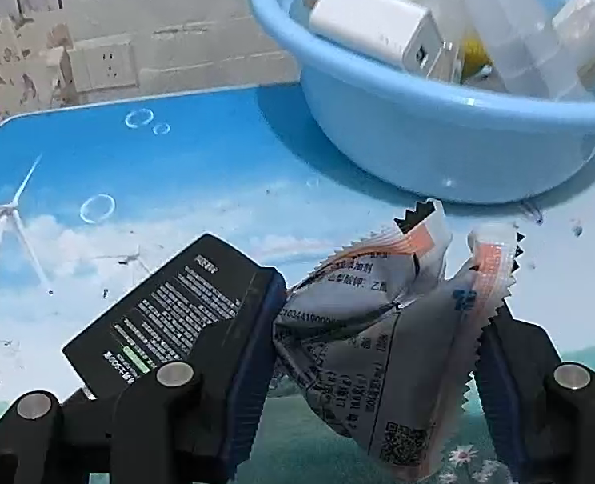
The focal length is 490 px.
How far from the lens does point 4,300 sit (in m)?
0.220

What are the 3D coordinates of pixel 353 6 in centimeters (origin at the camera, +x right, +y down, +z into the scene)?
(2.0, -8.9, 17.0)

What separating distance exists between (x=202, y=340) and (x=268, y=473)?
0.334 feet

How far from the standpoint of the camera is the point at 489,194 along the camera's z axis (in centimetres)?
23.2

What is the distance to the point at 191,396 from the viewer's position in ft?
0.266

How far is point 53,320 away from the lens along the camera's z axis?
0.704ft

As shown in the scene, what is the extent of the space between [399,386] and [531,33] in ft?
0.500

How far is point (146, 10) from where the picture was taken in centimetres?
69.1

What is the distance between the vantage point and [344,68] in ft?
0.577

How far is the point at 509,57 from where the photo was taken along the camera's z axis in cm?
17.7

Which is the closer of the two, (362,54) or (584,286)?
(362,54)

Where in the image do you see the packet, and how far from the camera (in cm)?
(383, 339), 9.7 cm

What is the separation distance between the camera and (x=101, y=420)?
0.080m

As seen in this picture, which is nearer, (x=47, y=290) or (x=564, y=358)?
(x=564, y=358)

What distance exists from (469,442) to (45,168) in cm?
27.8

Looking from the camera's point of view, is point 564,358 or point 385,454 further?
point 564,358

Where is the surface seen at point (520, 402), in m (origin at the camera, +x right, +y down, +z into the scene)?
(0.036, 0.028, 0.073)

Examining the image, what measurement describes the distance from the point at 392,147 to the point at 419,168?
0.056 feet
